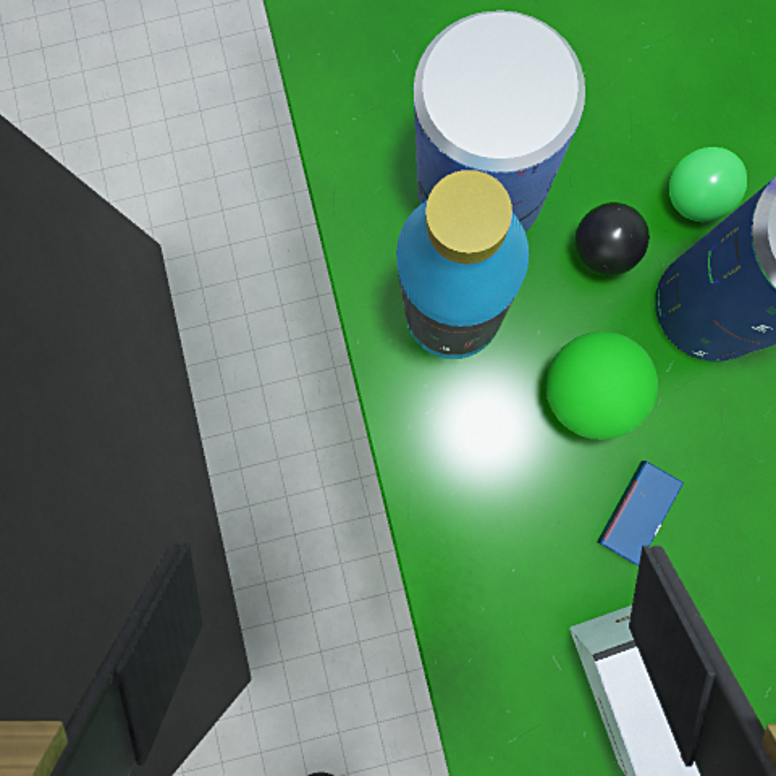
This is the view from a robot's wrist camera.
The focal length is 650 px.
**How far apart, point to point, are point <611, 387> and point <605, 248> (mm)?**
80 mm

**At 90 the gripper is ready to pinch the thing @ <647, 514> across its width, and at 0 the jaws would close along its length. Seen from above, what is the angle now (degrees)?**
60 degrees

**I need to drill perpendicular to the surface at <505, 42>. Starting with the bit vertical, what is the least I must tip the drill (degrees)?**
0 degrees

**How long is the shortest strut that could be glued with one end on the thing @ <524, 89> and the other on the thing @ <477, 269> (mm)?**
9 mm

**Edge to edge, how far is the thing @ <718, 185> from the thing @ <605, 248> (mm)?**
23 mm

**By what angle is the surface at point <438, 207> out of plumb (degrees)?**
90 degrees

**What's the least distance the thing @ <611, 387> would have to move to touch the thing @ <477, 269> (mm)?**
33 mm

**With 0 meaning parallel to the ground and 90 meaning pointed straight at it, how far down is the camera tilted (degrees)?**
82 degrees

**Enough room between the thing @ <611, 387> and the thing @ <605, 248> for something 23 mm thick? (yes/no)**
yes

